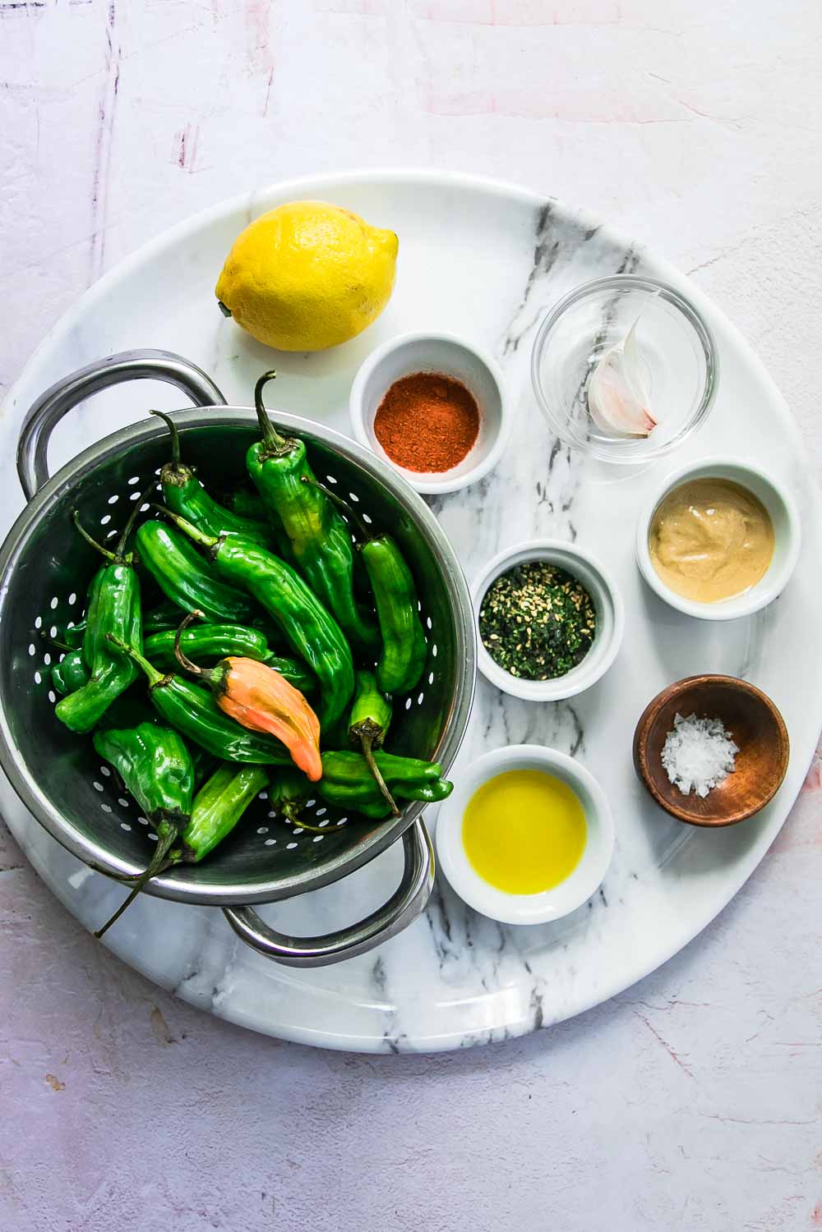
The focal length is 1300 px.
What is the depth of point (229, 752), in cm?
47.9
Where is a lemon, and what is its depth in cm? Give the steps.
Location: (308, 276)
Edge pixels: (217, 296), (396, 256)
Size in pixels = √((396 − 217)² + (296 − 256)²) = 183 px
Actual size ≈ 7.1 cm
Distance from the camera = focal length × actual size / size in pixels = 1300 × 7.1 / 183 = 50.4 cm
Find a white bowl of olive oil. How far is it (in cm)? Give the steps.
Location: (525, 834)
Edge pixels: (498, 919), (552, 749)
Size in pixels = √((552 − 498)² + (919 − 749)²) = 178 px
Actual size ≈ 7.4 cm
Distance from the camera = focal length × actual size / size in pixels = 1300 × 7.4 / 178 = 54.0 cm
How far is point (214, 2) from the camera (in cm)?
57.2
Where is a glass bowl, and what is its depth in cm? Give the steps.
Location: (659, 365)
Edge pixels: (533, 347), (716, 382)
Size in pixels = √((716 − 533)² + (382 − 347)²) = 186 px
Actual size ≈ 7.9 cm
Distance from the camera = focal length × actual size / size in pixels = 1300 × 7.9 / 186 = 55.2 cm
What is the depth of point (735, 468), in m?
0.53
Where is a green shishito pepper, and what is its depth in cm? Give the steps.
Location: (307, 522)
Edge pixels: (256, 387), (367, 650)
Size in pixels = √((367 − 256)² + (650 − 387)²) = 285 px
Actual size ≈ 10.5 cm
Distance from the camera = focal length × actual size / size in pixels = 1300 × 10.5 / 285 = 47.9 cm
